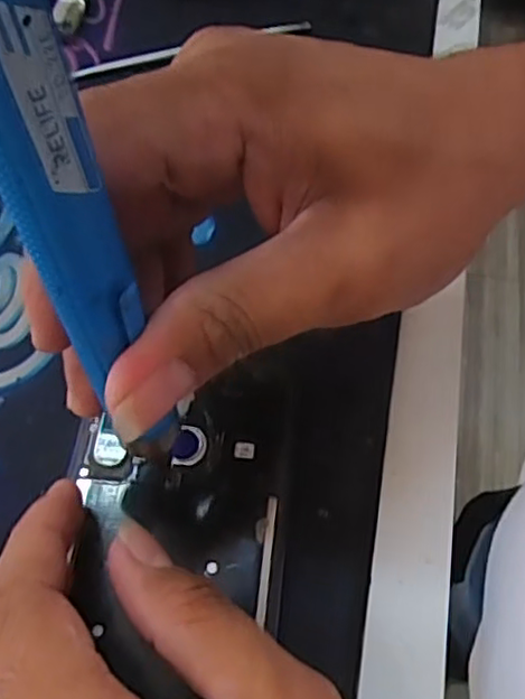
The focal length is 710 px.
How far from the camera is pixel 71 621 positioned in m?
0.18

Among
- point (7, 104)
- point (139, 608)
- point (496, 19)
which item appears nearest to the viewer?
point (7, 104)

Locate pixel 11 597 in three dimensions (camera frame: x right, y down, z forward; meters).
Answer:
(-0.059, 0.058, 0.177)

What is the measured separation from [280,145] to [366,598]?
147mm

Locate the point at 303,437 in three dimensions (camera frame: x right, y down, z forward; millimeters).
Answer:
(14, 30, 248)

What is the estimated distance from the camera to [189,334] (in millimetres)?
166

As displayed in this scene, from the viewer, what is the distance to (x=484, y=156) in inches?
6.67

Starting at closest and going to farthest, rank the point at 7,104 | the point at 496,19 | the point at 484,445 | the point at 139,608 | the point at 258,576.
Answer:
the point at 7,104 → the point at 139,608 → the point at 258,576 → the point at 484,445 → the point at 496,19

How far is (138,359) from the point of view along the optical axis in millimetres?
163

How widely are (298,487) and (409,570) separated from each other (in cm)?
4.4

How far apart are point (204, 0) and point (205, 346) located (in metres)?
0.27

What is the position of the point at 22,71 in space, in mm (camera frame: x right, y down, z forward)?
(-36, -42, 108)

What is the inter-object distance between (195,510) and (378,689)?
7.6cm

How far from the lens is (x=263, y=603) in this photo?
22.0 cm

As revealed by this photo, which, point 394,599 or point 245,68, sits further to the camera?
point 394,599

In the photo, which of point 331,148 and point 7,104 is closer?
point 7,104

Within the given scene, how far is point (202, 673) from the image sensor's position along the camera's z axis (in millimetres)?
179

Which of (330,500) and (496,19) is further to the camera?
(496,19)

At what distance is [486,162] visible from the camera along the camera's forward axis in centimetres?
17.0

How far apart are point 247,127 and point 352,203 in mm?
29

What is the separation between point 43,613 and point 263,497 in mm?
81

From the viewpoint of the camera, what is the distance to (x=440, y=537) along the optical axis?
23.8 centimetres

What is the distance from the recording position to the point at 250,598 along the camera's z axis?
0.22 metres
